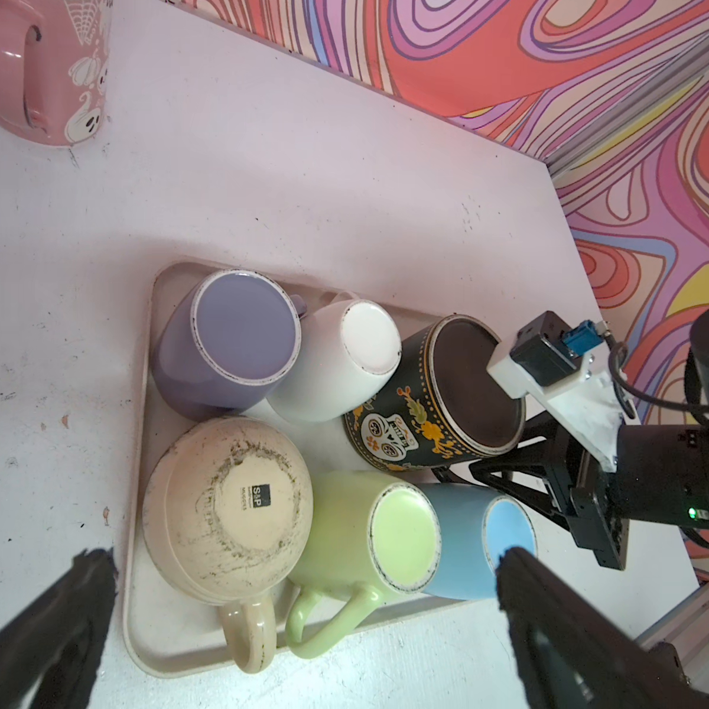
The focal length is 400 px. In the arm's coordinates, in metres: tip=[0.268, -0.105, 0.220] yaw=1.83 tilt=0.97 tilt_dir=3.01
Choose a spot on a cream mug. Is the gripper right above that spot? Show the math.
Cream mug: pixel (228, 510)
Going straight down, the gripper lands at: (176, 553)
Gap right in the picture ≈ 0.021 m
Gap up in the picture ≈ 0.018 m
Picture right, in the arm's axes = (cos(yaw), sin(yaw)) = (cos(1.83), sin(1.83)) = (-0.256, 0.967)
Picture up, in the arm's axes = (-sin(yaw), cos(yaw)) = (-0.967, -0.256)
Move = gap right · picture right + gap up · picture up = 0.021 · (-0.256, 0.967) + 0.018 · (-0.967, -0.256) = (-0.023, 0.016) m
Goal = tip + move = (0.268, -0.105) + (-0.023, 0.016) = (0.245, -0.089) m
Length of the move = √((-0.023)² + 0.016²) = 0.028 m
Lined up (within 0.02 m)? 0.028 ≥ 0.02, so no
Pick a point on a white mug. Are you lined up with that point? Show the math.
White mug: pixel (351, 363)
Going straight down, the gripper lands at: (176, 553)
Gap right in the picture ≈ 0.094 m
Gap up in the picture ≈ 0.102 m
Picture right, in the arm's axes = (cos(yaw), sin(yaw)) = (cos(1.83), sin(1.83)) = (-0.256, 0.967)
Picture up, in the arm's axes = (-sin(yaw), cos(yaw)) = (-0.967, -0.256)
Move = gap right · picture right + gap up · picture up = 0.094 · (-0.256, 0.967) + 0.102 · (-0.967, -0.256) = (-0.123, 0.065) m
Goal = tip + move = (0.268, -0.105) + (-0.123, 0.065) = (0.145, -0.040) m
Length of the move = √((-0.123)² + 0.065²) = 0.139 m
Lined up (within 0.02 m)? 0.139 ≥ 0.02, so no
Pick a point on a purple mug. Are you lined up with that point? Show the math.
Purple mug: pixel (228, 336)
Going straight down, the gripper lands at: (176, 553)
Gap right in the picture ≈ 0.016 m
Gap up in the picture ≈ 0.110 m
Picture right, in the arm's axes = (cos(yaw), sin(yaw)) = (cos(1.83), sin(1.83)) = (-0.256, 0.967)
Picture up, in the arm's axes = (-sin(yaw), cos(yaw)) = (-0.967, -0.256)
Move = gap right · picture right + gap up · picture up = 0.016 · (-0.256, 0.967) + 0.110 · (-0.967, -0.256) = (-0.110, -0.013) m
Goal = tip + move = (0.268, -0.105) + (-0.110, -0.013) = (0.158, -0.118) m
Length of the move = √((-0.110)² + (-0.013)²) = 0.111 m
Lined up (within 0.02 m)? 0.111 ≥ 0.02, so no
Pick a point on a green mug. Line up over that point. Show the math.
Green mug: pixel (380, 539)
Going straight down, the gripper lands at: (176, 553)
Gap right in the picture ≈ 0.109 m
Gap up in the picture ≈ 0.004 m
Picture right, in the arm's axes = (cos(yaw), sin(yaw)) = (cos(1.83), sin(1.83)) = (-0.256, 0.967)
Picture up, in the arm's axes = (-sin(yaw), cos(yaw)) = (-0.967, -0.256)
Move = gap right · picture right + gap up · picture up = 0.109 · (-0.256, 0.967) + 0.004 · (-0.967, -0.256) = (-0.032, 0.104) m
Goal = tip + move = (0.268, -0.105) + (-0.032, 0.104) = (0.236, -0.001) m
Length of the move = √((-0.032)² + 0.104²) = 0.109 m
Lined up before the move (within 0.02 m)? 0.109 ≥ 0.02, so no
